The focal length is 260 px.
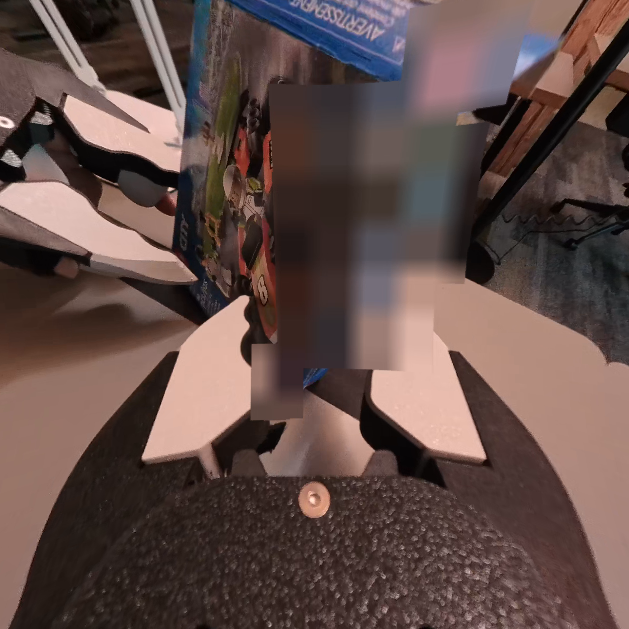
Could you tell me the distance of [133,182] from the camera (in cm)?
19.0

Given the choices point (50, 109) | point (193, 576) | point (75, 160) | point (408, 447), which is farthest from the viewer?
point (75, 160)

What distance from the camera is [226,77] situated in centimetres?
11.8

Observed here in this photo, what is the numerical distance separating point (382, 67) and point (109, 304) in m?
0.23

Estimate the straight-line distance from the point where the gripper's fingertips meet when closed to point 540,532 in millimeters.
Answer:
115

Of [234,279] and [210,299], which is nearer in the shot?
[234,279]

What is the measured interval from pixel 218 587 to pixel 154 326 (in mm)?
193

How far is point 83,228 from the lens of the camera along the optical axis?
137 millimetres

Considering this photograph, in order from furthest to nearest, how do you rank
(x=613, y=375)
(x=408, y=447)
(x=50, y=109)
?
(x=613, y=375), (x=50, y=109), (x=408, y=447)

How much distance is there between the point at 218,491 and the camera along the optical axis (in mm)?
51

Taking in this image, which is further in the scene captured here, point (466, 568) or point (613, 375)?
point (613, 375)

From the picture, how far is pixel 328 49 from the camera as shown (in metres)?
0.08

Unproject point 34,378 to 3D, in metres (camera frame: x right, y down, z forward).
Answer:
(-0.177, 0.041, 0.168)

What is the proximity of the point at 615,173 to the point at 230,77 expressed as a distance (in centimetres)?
358.6

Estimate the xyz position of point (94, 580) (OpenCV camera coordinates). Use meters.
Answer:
(-0.034, 0.041, 0.040)

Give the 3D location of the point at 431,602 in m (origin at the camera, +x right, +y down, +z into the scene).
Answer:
(0.017, 0.042, 0.038)

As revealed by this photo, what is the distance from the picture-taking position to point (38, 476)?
0.14 m

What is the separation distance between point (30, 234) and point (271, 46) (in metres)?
0.14

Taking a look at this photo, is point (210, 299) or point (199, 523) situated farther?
point (210, 299)

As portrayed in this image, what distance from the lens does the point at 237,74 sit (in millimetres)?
113

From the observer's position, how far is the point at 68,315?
0.19m

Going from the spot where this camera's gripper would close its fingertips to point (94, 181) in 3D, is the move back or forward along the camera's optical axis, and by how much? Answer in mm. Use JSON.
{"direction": "forward", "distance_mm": 41}

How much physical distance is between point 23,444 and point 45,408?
20mm

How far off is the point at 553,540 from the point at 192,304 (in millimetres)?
223

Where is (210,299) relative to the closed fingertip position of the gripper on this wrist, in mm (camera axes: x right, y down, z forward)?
(-72, -2, 37)

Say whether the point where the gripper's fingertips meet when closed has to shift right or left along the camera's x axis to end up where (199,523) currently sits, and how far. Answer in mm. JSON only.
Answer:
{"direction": "left", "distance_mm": 20}

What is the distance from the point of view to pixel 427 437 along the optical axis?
6.4 centimetres
